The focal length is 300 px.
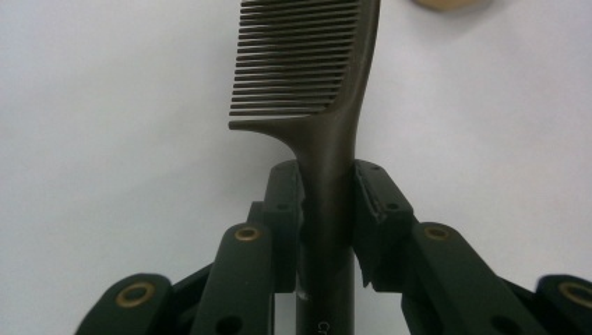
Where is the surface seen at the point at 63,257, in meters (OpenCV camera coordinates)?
(-0.095, 0.037, 0.123)

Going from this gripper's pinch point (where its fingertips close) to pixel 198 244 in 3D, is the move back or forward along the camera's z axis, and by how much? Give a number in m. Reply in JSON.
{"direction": "forward", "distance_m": 0.020}

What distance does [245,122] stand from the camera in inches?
3.45

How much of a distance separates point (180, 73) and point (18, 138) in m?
0.08

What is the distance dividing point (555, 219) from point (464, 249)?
0.484ft

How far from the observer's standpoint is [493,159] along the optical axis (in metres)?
0.17

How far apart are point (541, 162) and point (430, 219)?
0.08m

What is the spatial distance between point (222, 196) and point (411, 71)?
0.435ft

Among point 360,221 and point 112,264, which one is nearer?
point 360,221

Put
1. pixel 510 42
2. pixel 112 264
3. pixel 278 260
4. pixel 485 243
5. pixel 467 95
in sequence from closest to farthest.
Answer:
pixel 278 260
pixel 112 264
pixel 485 243
pixel 467 95
pixel 510 42

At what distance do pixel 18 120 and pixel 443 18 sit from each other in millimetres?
248

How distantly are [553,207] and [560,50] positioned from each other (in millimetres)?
118

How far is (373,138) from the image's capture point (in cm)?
16.3

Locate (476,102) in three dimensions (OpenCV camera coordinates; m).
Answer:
(0.111, -0.039, 0.182)

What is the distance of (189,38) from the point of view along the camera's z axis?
16.6cm

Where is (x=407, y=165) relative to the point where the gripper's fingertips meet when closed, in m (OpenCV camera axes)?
(0.049, -0.007, 0.049)

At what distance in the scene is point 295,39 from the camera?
9.0 cm

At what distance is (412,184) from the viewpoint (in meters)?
0.16

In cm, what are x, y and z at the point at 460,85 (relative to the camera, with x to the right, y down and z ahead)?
(10.2, -5.0, 18.5)

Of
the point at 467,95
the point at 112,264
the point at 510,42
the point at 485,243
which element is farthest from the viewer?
the point at 510,42

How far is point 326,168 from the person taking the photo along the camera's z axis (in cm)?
8.6

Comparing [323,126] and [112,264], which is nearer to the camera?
[323,126]

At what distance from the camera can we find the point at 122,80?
15.2cm

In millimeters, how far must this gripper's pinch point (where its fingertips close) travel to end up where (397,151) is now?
69

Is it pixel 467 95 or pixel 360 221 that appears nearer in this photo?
pixel 360 221

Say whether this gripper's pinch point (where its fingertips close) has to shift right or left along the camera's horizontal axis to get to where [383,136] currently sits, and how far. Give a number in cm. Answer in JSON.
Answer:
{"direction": "right", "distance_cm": 3.7}

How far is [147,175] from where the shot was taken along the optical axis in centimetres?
13.9
